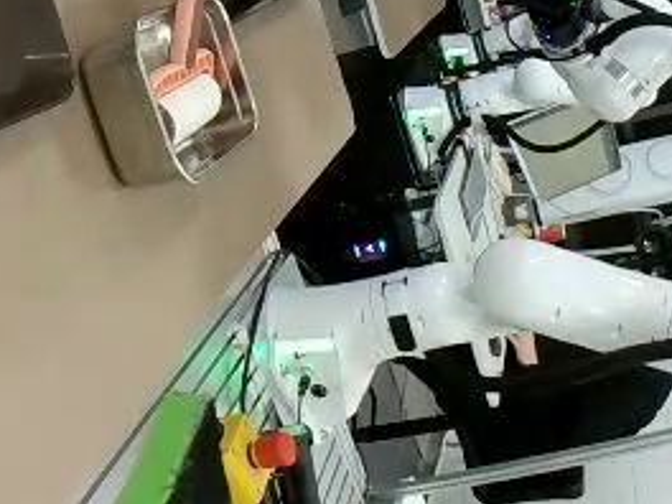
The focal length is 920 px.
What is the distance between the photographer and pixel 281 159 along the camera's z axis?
998 mm

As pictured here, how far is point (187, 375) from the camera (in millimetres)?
1000

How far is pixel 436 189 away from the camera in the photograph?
2.296 metres

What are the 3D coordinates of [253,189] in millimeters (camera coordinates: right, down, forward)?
(-81, -60, 902)

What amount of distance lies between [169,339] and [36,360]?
0.534ft

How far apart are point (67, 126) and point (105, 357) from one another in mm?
159

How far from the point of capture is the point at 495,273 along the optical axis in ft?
3.555

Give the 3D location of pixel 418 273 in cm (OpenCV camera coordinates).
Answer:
(10.4, 2.8, 117.3)

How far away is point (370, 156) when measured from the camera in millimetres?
2190

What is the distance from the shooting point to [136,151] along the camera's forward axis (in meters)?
0.650

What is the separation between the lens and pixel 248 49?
971 mm

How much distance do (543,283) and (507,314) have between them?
0.059 meters

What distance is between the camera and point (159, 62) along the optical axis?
2.242 feet

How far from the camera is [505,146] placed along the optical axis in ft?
10.276

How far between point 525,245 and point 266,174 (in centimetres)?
33.8

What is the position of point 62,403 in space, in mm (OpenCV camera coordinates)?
(-169, 94, 551)
